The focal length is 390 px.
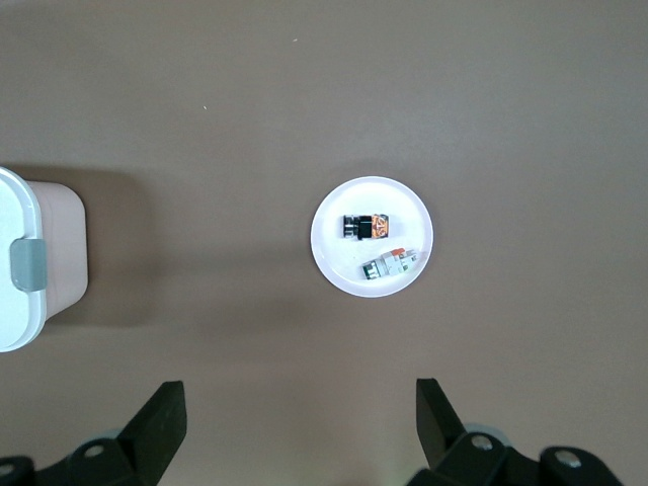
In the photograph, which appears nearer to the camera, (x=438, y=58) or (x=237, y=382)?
(x=438, y=58)

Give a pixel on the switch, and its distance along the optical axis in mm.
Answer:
[390,263], 579 mm

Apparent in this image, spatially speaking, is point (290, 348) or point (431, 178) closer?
point (431, 178)

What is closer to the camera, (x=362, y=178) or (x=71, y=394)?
(x=362, y=178)

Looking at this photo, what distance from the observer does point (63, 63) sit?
0.59m

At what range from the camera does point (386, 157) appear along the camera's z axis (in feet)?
1.94

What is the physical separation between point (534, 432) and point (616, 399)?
0.464ft

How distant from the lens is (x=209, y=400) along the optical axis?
65.8cm

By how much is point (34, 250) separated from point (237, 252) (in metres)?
0.26

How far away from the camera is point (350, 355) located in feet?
2.09

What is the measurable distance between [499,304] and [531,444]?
253mm

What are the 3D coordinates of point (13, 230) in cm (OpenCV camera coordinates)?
(-37.6, -1.7, 46.6)

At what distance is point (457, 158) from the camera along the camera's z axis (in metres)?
0.59

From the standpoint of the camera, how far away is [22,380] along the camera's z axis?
0.67 m

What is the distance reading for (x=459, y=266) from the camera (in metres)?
0.61

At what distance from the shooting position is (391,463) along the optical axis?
664 mm

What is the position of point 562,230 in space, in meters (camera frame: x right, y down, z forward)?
(0.363, -0.022, 0.597)

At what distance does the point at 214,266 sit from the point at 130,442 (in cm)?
52.6
